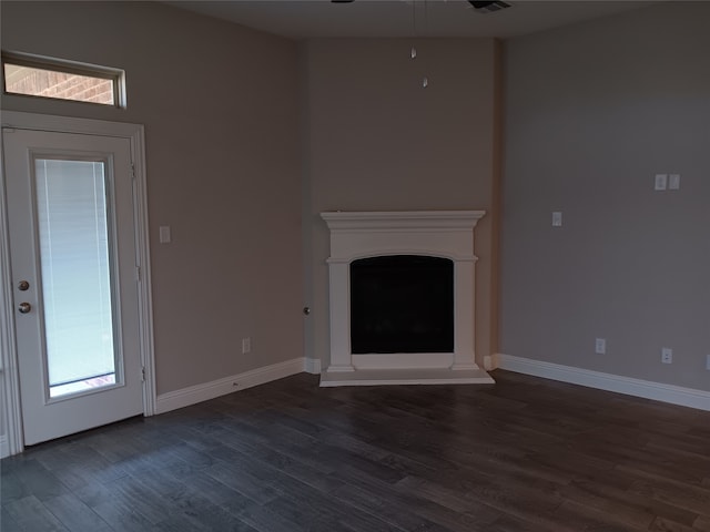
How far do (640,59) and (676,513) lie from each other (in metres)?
3.15

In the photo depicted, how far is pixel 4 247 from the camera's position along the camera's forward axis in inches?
126

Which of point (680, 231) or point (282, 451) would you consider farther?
point (680, 231)

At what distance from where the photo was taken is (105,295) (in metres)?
3.68

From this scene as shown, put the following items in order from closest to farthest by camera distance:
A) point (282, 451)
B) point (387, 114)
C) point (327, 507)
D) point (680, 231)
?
point (327, 507), point (282, 451), point (680, 231), point (387, 114)

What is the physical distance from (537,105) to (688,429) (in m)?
2.73

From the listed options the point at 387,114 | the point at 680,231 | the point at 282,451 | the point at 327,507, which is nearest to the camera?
the point at 327,507

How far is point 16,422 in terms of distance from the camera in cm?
330

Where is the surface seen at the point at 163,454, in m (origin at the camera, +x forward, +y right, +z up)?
(3.31, -1.15, -1.14)

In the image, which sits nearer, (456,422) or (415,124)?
(456,422)

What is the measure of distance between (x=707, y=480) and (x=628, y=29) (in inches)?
124

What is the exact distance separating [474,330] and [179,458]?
8.90ft

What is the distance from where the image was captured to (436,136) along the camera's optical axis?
477cm

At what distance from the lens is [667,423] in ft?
12.1

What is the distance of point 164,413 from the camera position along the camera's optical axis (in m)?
3.99

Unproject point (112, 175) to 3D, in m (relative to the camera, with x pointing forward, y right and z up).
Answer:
(3.63, -1.60, 0.60)

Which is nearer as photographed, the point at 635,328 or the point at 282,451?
the point at 282,451

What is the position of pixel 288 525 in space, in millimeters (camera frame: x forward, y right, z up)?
(2551, -306, -1208)

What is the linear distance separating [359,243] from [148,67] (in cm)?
212

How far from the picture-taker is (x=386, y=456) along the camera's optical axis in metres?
3.25

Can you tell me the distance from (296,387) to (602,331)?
2.53 metres

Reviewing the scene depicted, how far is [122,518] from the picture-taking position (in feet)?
8.65

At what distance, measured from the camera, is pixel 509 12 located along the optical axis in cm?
405
